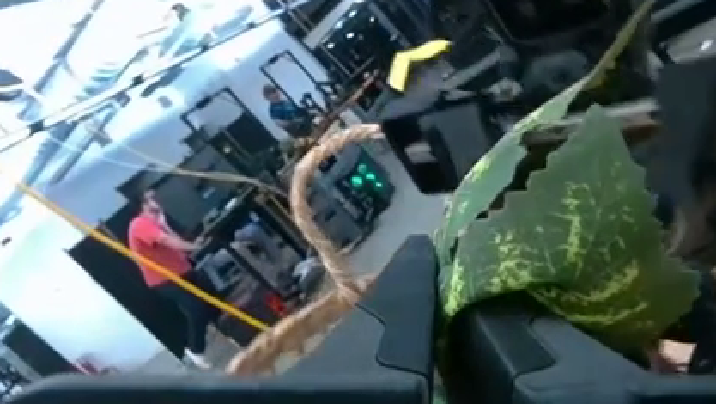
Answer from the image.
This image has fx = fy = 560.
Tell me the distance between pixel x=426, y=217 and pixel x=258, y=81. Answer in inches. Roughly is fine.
about 103 inches
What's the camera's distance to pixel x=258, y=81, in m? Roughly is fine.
about 5.49 metres
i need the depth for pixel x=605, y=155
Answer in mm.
about 85 millimetres
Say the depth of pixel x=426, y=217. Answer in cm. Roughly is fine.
about 371 centimetres
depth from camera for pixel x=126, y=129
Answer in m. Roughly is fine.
about 5.21 metres
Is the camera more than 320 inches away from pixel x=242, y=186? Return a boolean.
false
